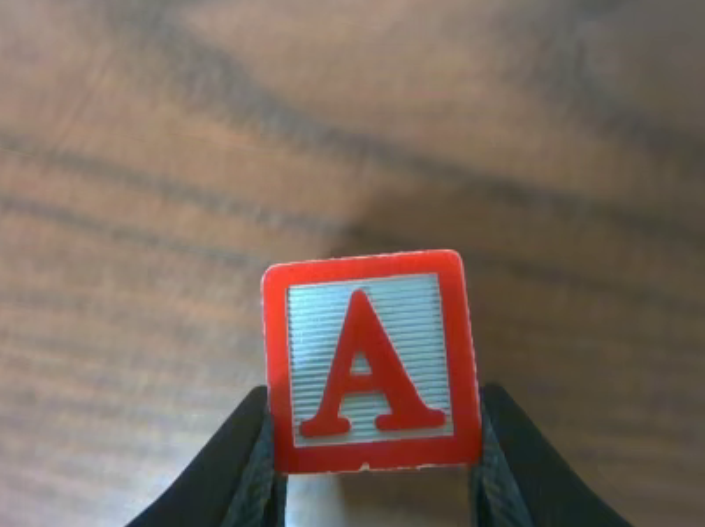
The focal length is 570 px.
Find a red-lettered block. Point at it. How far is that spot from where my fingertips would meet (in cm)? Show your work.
Where the fingertips would meet: pixel (366, 431), depth ≈ 9.5 cm
Red-lettered block: pixel (366, 322), depth ≈ 8.3 cm
Ahead = object depth - fingertip depth = 8.3 - 9.5 = -1.2 cm
Right of the fingertips ≈ 0.0 cm
Down from the fingertips ≈ -2.0 cm
Total distance = √(ahead² + right² + down²) = √((-1.2)² + 0.0² + (-2.0)²) = 2.3 cm
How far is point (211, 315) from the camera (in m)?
0.116
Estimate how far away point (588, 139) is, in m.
0.113
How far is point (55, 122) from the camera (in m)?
0.129
